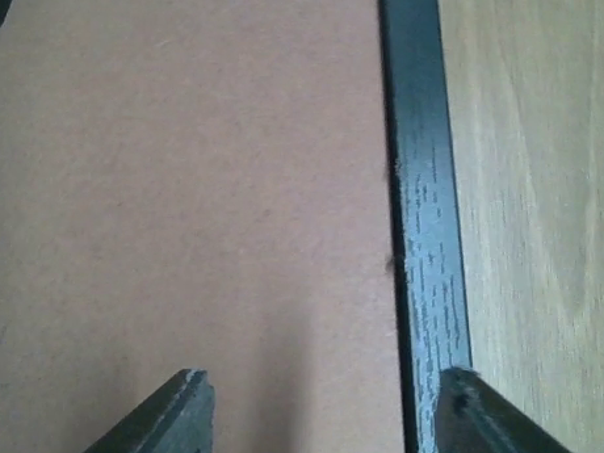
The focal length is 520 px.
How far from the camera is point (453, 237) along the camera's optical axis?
15.1 centimetres

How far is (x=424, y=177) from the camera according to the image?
0.153 metres

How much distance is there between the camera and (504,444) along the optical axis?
0.064 m

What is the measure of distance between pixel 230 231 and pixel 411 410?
0.070 m

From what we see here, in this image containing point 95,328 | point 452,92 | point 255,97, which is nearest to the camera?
point 95,328

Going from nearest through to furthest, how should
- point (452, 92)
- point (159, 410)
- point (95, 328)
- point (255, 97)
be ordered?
point (159, 410)
point (95, 328)
point (255, 97)
point (452, 92)

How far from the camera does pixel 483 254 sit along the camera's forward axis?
0.170 m

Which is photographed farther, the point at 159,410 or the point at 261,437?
the point at 261,437

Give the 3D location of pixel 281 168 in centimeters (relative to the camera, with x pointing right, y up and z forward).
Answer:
(-0.6, 1.7, 15.1)

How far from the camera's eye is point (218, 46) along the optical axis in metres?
0.156

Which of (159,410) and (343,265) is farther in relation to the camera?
(343,265)

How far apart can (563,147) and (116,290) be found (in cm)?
15.9

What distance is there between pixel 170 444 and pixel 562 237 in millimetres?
153

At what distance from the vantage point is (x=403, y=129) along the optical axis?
15.5 cm

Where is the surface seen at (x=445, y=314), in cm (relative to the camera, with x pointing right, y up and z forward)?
(4.1, -2.5, 14.7)

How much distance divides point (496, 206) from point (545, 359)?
0.053 meters

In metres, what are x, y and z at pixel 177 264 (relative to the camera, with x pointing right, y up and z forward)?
(-0.033, -0.010, 0.140)

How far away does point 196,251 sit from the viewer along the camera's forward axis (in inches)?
5.59

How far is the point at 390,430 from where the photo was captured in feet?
0.460

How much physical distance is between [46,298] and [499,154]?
0.488ft

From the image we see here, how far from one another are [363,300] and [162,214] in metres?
0.061

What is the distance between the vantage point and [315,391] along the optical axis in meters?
0.140

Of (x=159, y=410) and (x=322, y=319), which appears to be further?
(x=322, y=319)
